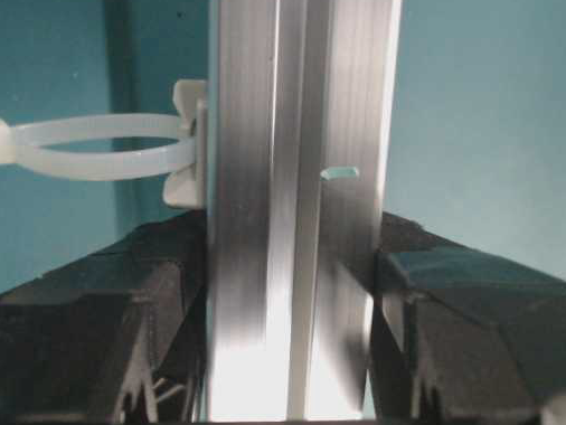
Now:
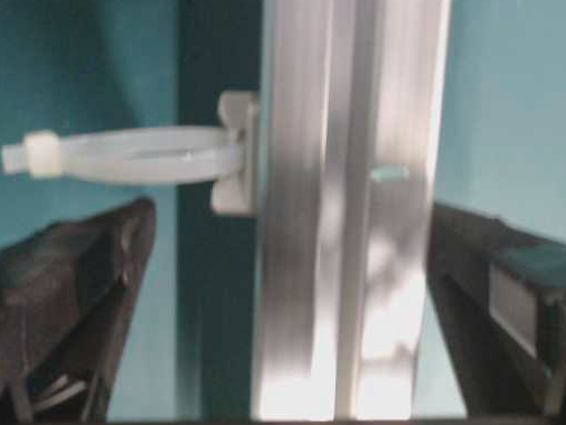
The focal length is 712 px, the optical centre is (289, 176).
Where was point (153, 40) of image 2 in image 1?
[145, 2]
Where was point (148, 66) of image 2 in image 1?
[142, 25]
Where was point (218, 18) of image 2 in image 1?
out of view
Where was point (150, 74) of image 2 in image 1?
[144, 31]
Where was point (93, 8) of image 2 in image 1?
out of view
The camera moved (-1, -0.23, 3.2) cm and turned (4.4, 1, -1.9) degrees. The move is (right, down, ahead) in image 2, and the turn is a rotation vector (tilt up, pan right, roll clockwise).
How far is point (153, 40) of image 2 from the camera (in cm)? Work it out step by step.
Same point in image 1: (145, 2)
Lens distortion: small
Corrected for the turn = (145, 2) rotated by (-4.4, -1, 1.9) degrees = (139, 54)
Disparity in x = 139 - 153 = -14 px
Pixels from centre = 139 - 289 = -150 px
Depth = (focal length * move right - pixels from centre * move ahead) / disparity = (712 * (-1) - (-150) * 3.2) / (-14) = (-712 - (-480)) / (-14) = -232 / (-14) = 16.6 cm
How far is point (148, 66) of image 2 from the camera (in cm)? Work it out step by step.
Same point in image 1: (142, 25)
Lens distortion: small
Corrected for the turn = (142, 25) rotated by (-4.4, -1, 1.9) degrees = (135, 76)
Disparity in x = 135 - 148 = -13 px
Pixels from centre = 135 - 289 = -154 px
Depth = (focal length * move right - pixels from centre * move ahead) / disparity = (712 * (-1) - (-154) * 3.2) / (-13) = (-712 - (-492.8)) / (-13) = -219.2 / (-13) = 16.9 cm
